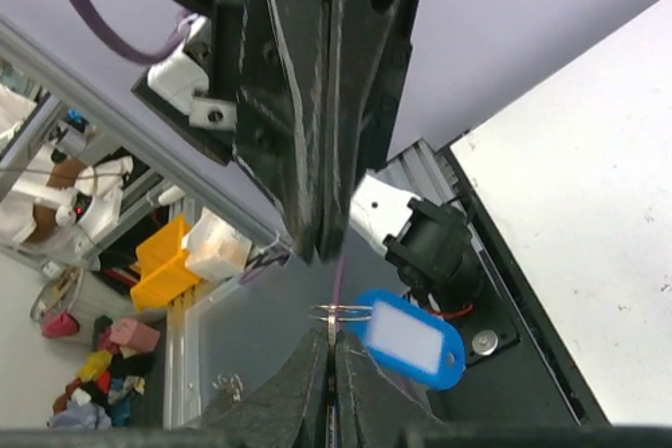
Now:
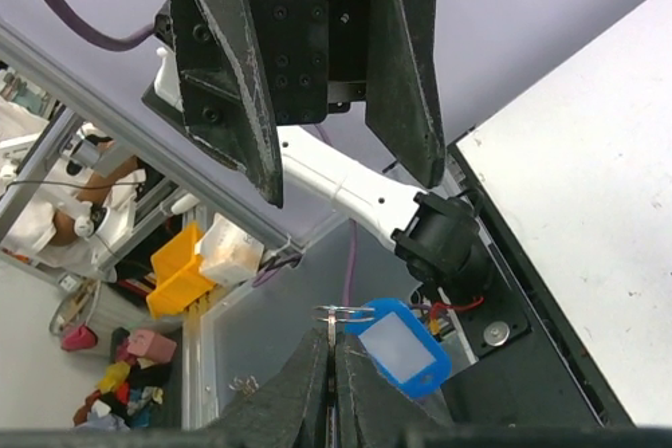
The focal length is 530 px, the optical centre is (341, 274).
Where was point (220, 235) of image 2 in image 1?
[208, 229]
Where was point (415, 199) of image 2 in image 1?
[408, 205]
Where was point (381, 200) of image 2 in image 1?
[374, 204]
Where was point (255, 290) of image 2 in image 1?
[242, 287]
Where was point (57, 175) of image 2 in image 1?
[40, 162]
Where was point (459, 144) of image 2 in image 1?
[453, 147]
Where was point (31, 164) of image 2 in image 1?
[14, 150]
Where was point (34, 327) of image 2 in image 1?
[14, 313]
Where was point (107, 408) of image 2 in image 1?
[88, 397]
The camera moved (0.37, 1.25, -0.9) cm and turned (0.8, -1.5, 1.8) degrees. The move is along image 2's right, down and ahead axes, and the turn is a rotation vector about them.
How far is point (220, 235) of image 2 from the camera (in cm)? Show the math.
Match in image 1: (208, 229)
Lens distortion: small
Without the rotation = (208, 229) rotated by (-0.8, 1.5, -1.8) degrees = (222, 241)
Disparity in y = 241 - 235 = 6 px, too small to triangulate
Estimated depth ≈ 94.7 cm
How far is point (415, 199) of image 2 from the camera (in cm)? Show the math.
Match in image 1: (408, 205)
Lens distortion: small
Without the rotation = (408, 205) rotated by (-0.8, 1.5, -1.8) degrees = (420, 210)
Disparity in y = 210 - 199 = 11 px
Pixels from centre = 210 - 274 = -64 px
Depth = (focal length * move down - pixels from centre * move ahead) / disparity = (530 * 1.25 - (-64) * (-0.9)) / 11 = (662.5 - 57.6) / 11 = 604.9 / 11 = 55.0 cm
